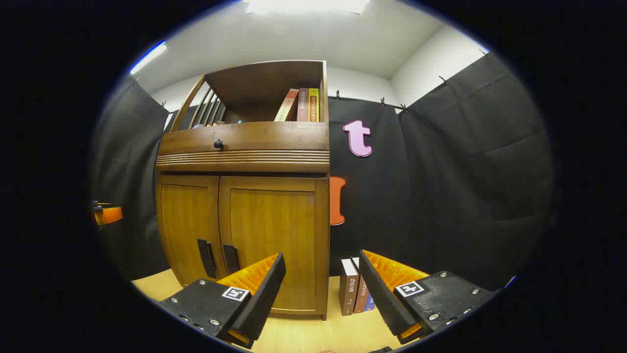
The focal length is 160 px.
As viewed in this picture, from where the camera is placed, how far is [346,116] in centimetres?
109.6

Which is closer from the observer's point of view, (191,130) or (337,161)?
(191,130)

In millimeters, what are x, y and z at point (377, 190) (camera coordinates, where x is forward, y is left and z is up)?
(975, -410, -77)

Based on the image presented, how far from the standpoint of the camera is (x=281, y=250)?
1.173 ft

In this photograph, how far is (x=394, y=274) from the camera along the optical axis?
8.4 centimetres

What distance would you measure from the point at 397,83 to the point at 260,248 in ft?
9.66

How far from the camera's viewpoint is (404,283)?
0.07 metres

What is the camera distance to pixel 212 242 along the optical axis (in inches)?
13.66

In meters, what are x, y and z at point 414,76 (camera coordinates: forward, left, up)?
(1.418, -1.415, 1.667)

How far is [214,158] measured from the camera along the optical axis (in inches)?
13.96

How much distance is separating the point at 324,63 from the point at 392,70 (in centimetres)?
242.5

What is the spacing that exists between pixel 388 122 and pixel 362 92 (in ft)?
3.78

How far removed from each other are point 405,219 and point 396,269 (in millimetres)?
1045

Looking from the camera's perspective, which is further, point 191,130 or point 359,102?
point 359,102

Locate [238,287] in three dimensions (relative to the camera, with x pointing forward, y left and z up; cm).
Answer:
(7.1, 5.1, -8.1)

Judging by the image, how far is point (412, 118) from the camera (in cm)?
104.1

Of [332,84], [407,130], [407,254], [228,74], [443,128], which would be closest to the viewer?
[228,74]

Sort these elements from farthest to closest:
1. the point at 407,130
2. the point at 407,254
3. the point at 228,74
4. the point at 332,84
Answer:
the point at 332,84 → the point at 407,130 → the point at 407,254 → the point at 228,74

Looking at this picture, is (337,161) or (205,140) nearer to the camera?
(205,140)

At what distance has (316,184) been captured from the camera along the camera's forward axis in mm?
387

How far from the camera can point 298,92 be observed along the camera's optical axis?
2.094ft

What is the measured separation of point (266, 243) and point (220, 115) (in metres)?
0.95

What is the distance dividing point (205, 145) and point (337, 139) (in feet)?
2.75
